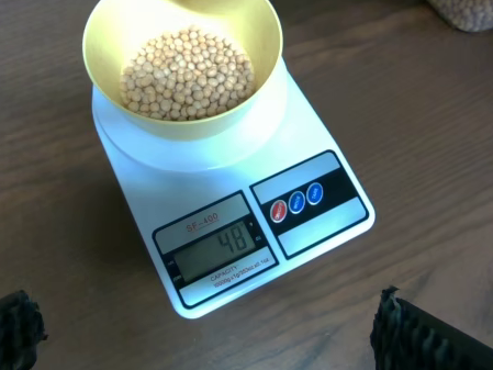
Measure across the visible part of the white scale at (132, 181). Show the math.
Real size ≈ 15.1 cm
Opposite edges: (130, 210), (318, 116)
Apparent size = √((318 - 130)² + (210 - 116)²) = 210 px
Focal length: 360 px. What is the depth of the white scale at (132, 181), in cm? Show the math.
Depth = focal length × real size / apparent size = 360 × 15.1 / 210 = 25.9 cm
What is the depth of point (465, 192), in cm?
26.8
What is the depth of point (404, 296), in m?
0.241
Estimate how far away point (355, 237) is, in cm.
25.5
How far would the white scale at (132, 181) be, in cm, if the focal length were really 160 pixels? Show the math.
Depth = focal length × real size / apparent size = 160 × 15.1 / 210 = 11.5 cm
